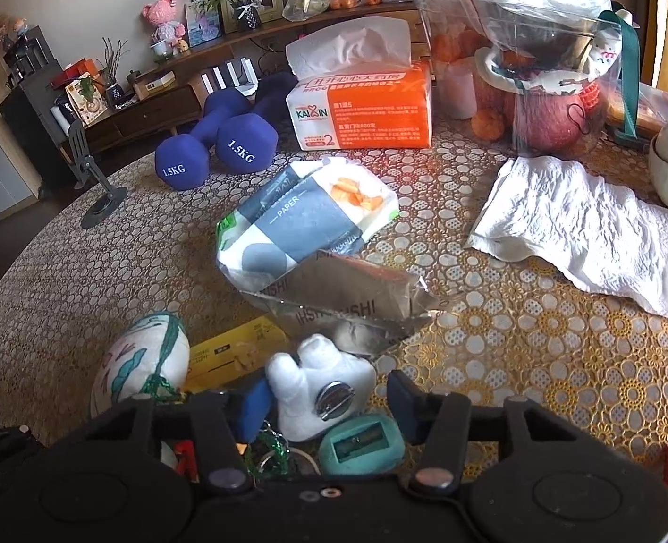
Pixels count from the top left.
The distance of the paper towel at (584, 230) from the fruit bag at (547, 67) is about 144 mm.
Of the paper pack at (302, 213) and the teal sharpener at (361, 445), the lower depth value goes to the teal sharpener.
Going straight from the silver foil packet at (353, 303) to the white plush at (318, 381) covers 35 mm.
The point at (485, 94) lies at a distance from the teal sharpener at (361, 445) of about 304 mm.
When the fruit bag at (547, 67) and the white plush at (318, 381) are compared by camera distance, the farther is the fruit bag.
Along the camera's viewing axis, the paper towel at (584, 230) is 208 mm out.
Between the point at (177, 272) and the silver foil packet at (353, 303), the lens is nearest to the silver foil packet at (353, 303).
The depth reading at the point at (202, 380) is 164 mm.
